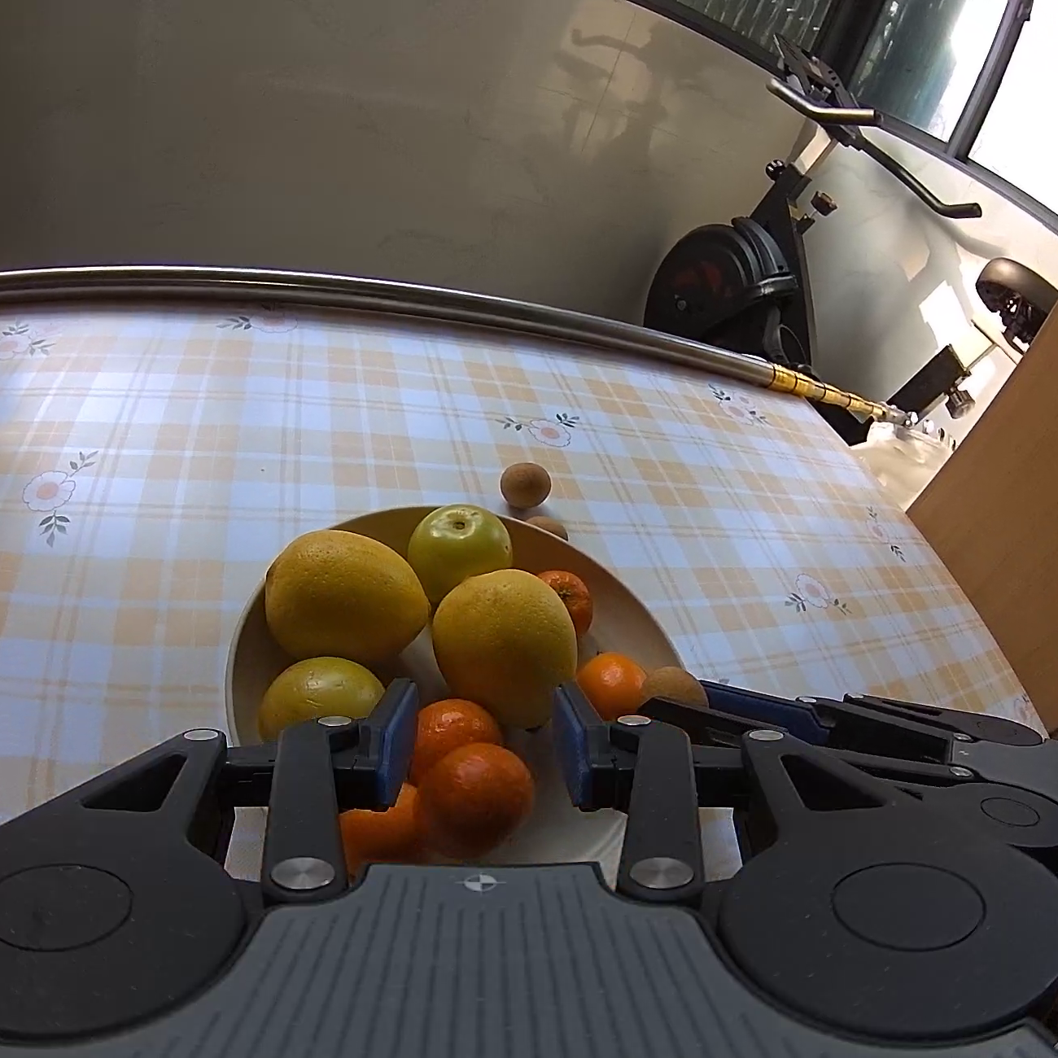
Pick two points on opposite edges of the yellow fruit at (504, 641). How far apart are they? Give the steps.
True size ≈ 5.6 cm
Edges: (440, 604), (569, 678)
Size in the image = sqrt((569 - 440)^2 + (678 - 604)^2) = 149 px
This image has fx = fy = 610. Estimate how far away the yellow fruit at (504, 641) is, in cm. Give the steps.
Depth = focal length * true size / size in the image = 610 * 5.6 / 149 = 22.9 cm
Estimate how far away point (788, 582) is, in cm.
38.3
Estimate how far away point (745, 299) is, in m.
1.137
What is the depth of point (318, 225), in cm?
126.3
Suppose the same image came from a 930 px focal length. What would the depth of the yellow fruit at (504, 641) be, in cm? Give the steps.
Depth = focal length * true size / size in the image = 930 * 5.6 / 149 = 35.0 cm
